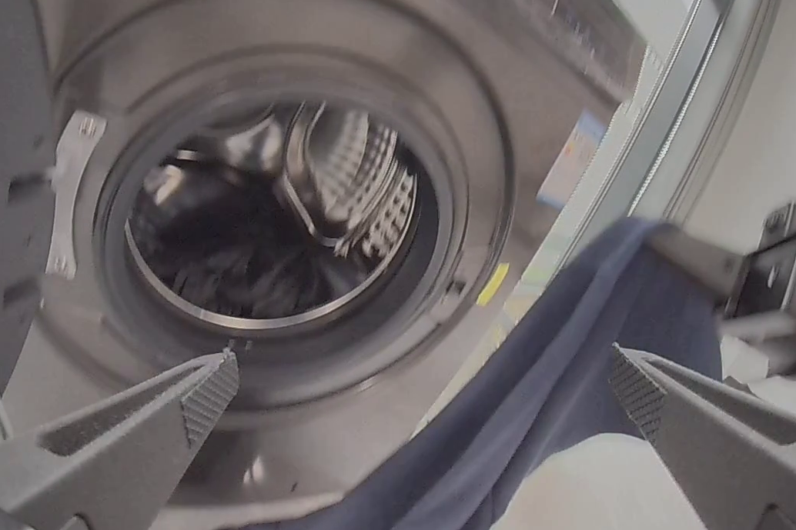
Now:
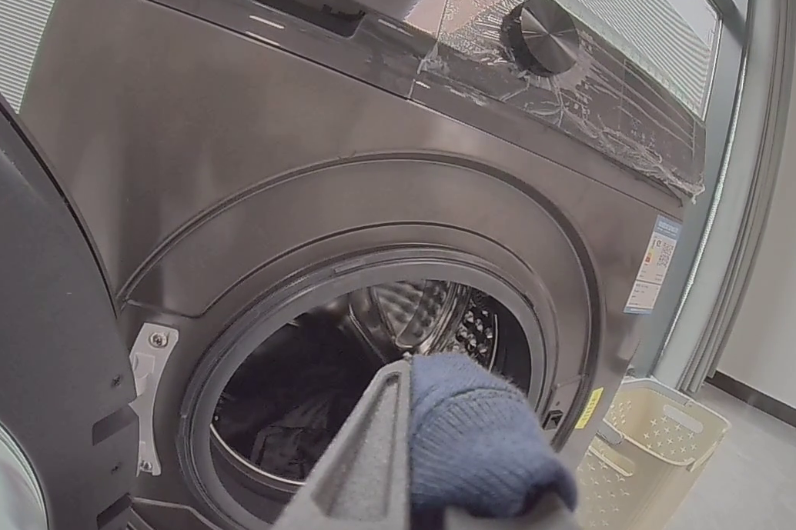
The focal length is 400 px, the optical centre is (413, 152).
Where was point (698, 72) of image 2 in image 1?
[672, 25]
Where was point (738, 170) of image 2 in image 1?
[690, 130]
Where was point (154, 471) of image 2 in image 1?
[69, 273]
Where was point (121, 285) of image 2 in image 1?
[60, 65]
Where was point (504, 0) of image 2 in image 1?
out of view
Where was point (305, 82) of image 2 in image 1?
out of view
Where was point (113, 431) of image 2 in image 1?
[29, 198]
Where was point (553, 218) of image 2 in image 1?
[474, 81]
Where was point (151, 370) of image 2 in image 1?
[76, 159]
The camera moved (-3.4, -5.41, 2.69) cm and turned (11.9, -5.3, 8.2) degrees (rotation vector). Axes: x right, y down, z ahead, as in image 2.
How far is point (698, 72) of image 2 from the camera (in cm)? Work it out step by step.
Same point in image 1: (672, 25)
Lens distortion: too large to triangulate
Depth ≈ 178.8 cm
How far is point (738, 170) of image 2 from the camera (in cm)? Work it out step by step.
Same point in image 1: (690, 130)
Lens distortion: too large to triangulate
Depth ≈ 168.2 cm
